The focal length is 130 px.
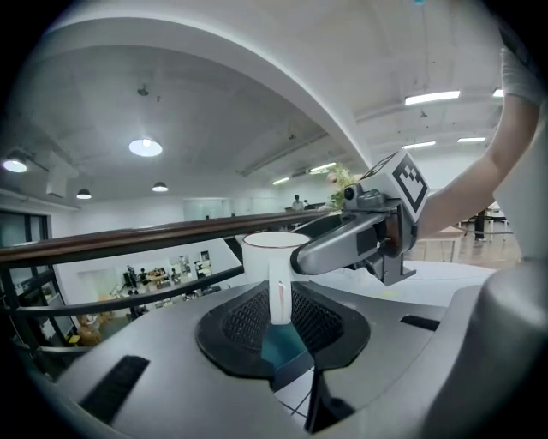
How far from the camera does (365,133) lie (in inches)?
132.18

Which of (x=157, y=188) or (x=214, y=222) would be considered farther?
(x=157, y=188)

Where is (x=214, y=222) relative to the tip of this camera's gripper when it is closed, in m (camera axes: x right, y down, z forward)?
(-0.244, -0.040, 0.345)

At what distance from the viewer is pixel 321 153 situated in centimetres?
449.9

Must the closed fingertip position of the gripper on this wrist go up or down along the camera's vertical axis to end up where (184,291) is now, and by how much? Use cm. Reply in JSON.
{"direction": "down", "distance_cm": 20.4}

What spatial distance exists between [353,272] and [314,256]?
1.258ft

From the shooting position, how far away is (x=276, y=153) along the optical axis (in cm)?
436.6

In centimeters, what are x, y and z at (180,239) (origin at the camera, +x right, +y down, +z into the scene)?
(-32.1, 6.9, 36.5)

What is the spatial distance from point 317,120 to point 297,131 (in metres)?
2.198

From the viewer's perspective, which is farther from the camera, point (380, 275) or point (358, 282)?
point (358, 282)

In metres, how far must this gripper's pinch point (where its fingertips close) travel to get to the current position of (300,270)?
0.015

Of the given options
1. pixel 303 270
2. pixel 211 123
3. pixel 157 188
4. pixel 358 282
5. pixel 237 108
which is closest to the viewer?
pixel 303 270

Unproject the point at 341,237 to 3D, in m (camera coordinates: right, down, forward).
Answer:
(0.056, 0.016, 0.107)

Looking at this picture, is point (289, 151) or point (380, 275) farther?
point (289, 151)

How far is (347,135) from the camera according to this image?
1688 mm

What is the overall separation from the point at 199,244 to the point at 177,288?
19.040ft

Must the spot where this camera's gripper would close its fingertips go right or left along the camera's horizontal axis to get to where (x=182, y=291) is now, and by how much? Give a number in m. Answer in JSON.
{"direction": "left", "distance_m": 0.341}

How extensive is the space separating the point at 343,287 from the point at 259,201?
6.087 meters

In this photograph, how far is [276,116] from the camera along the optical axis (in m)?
2.534

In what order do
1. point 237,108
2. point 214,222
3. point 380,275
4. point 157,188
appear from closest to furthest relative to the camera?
point 380,275 < point 214,222 < point 237,108 < point 157,188

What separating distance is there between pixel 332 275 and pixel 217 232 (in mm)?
454

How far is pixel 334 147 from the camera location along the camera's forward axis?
4.047m

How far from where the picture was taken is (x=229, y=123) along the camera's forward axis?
2.549 metres

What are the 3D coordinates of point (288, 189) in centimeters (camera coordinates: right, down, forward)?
(55.4, -147.8, 631.5)

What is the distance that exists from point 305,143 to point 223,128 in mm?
2478

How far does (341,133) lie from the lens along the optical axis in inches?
63.61

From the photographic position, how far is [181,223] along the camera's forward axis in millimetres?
381
